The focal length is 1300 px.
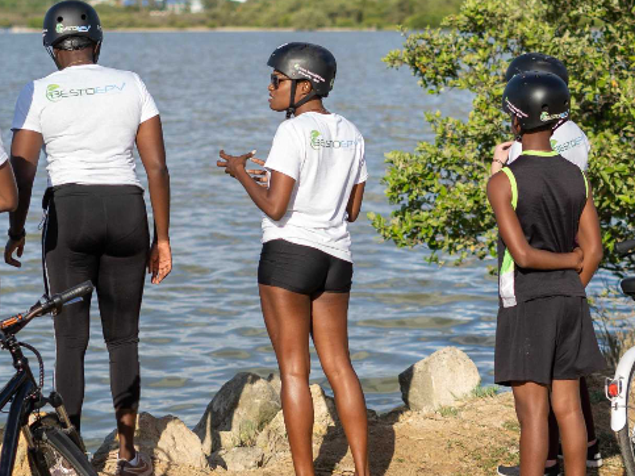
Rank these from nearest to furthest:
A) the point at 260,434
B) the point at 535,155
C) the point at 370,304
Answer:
the point at 535,155
the point at 260,434
the point at 370,304

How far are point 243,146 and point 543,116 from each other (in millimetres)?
23005

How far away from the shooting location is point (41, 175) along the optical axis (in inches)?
1012

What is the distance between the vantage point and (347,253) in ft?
20.6

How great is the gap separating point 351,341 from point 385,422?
514 centimetres

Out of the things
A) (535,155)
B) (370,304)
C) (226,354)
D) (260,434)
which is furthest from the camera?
(370,304)

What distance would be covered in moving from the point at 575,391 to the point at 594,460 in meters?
1.25

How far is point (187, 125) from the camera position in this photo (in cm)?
3421

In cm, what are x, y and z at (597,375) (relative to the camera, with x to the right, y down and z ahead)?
(192, 94, 898)

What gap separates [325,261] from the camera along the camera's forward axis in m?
6.21

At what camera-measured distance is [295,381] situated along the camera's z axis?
6270mm

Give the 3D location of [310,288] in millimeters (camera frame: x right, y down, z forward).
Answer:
(-32, 242, 6218)

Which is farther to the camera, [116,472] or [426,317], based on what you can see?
[426,317]

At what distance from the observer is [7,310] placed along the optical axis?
1376 centimetres

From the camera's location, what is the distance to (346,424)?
21.0 ft

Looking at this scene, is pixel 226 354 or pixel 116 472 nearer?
pixel 116 472

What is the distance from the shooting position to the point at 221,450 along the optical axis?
790 centimetres

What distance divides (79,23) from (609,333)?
6.15 meters

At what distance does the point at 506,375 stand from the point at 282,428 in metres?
2.27

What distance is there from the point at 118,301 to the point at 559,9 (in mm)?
5316

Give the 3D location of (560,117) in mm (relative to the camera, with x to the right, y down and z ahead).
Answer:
(1084, -535, 5900)

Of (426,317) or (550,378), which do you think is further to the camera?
(426,317)

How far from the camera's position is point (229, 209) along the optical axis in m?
21.0
